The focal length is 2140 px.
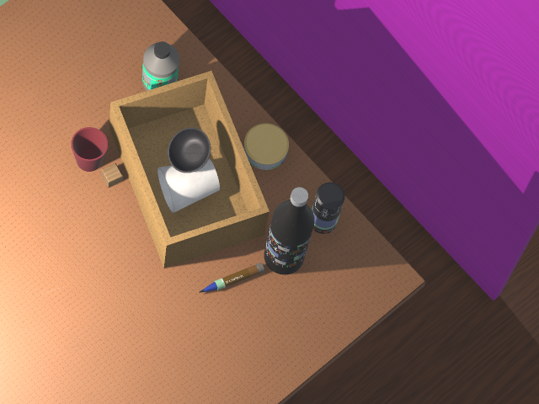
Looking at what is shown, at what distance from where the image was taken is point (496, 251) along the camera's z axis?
4.60 meters

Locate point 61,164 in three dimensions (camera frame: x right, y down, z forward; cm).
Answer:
(-39.1, -7.1, 403.2)

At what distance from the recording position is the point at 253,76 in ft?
16.23

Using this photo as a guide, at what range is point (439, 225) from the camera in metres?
4.76

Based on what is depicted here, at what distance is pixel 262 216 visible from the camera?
3.91m

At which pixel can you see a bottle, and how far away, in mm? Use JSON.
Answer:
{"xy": [160, 66], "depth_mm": 4004}

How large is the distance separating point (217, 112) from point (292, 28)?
760 mm

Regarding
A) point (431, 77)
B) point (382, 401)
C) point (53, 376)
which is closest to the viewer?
point (53, 376)

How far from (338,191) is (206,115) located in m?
0.34

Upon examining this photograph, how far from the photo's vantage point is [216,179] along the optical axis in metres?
3.97

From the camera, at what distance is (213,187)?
156.42 inches

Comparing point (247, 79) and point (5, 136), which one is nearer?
point (5, 136)

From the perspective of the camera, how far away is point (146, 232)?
399.5 cm

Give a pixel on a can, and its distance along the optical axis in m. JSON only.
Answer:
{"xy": [328, 207], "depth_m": 3.902}

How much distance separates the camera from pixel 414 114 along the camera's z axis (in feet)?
14.71

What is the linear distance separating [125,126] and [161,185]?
14.6 centimetres

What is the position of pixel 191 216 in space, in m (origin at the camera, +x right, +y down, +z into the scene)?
(-0.146, 0.028, 4.011)

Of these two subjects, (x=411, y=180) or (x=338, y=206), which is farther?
(x=411, y=180)

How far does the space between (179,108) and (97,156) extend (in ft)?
0.60
